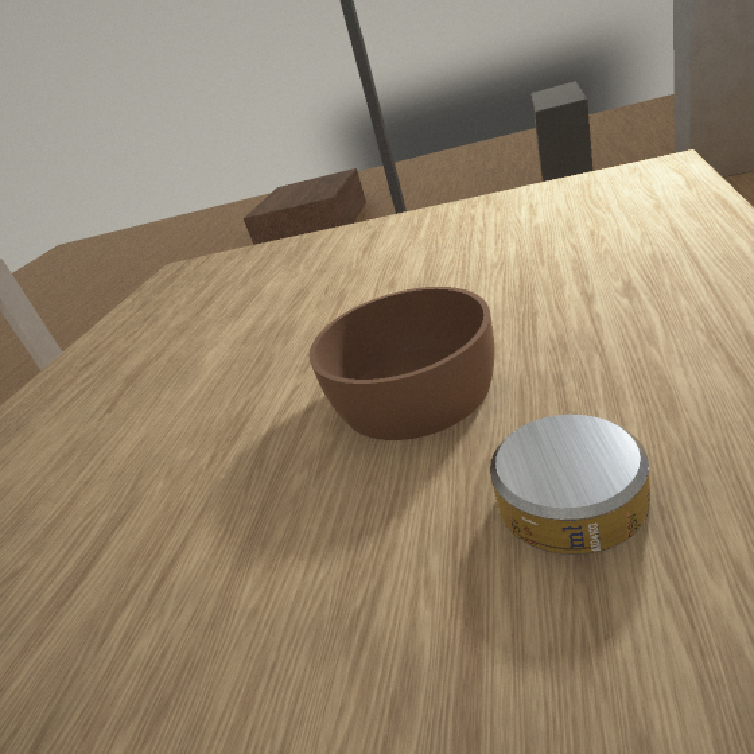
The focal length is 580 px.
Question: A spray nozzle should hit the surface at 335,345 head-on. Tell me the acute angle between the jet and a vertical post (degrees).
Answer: 86

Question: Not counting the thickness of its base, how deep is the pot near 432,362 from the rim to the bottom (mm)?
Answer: 56

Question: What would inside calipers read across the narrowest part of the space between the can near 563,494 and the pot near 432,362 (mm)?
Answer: 62

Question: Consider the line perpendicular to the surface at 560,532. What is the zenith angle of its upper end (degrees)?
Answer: 90

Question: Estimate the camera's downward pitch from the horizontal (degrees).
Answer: 31

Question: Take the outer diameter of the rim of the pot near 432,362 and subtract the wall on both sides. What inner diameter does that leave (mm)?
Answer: 136

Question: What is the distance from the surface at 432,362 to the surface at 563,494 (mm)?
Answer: 223

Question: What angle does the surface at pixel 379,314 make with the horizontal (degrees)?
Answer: 88

